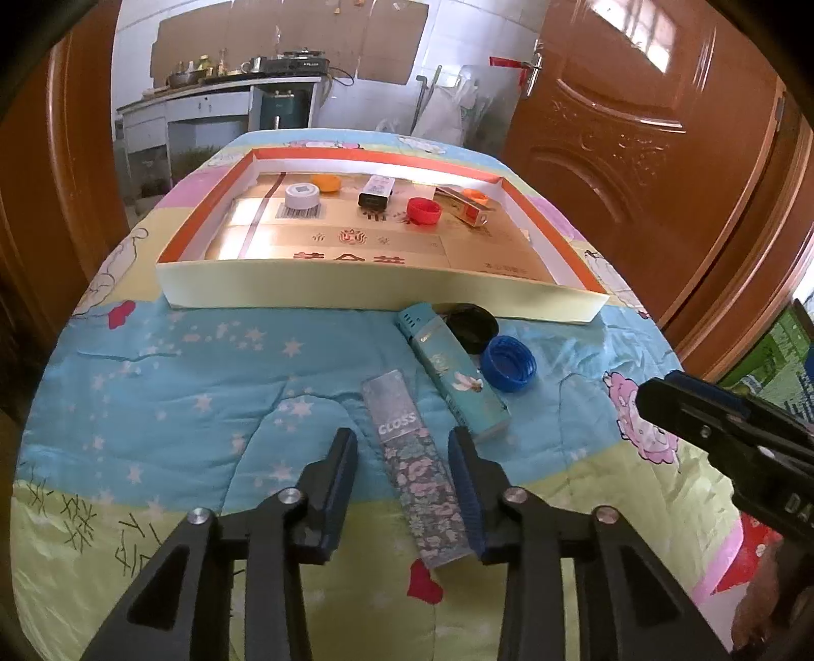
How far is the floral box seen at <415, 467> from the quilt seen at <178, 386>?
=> Just about 116 millimetres.
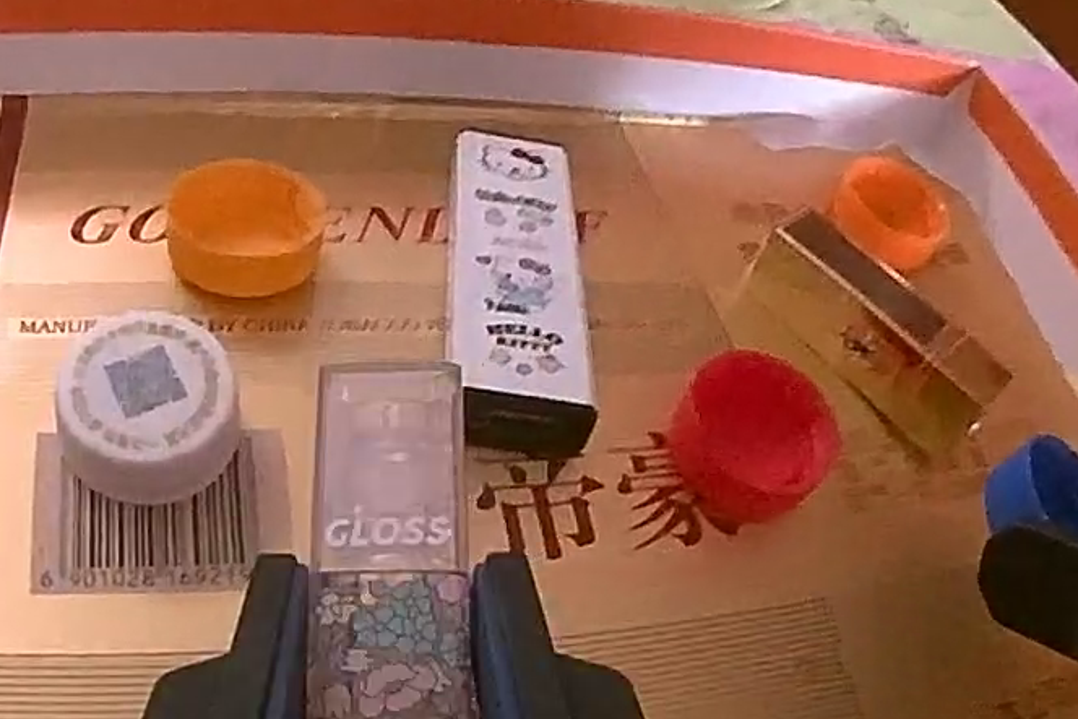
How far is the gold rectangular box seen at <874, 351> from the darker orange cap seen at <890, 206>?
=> Just about 65 millimetres.
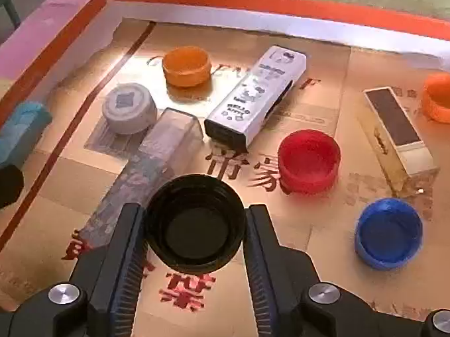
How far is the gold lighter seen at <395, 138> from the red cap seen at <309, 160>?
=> Just about 44 millimetres.
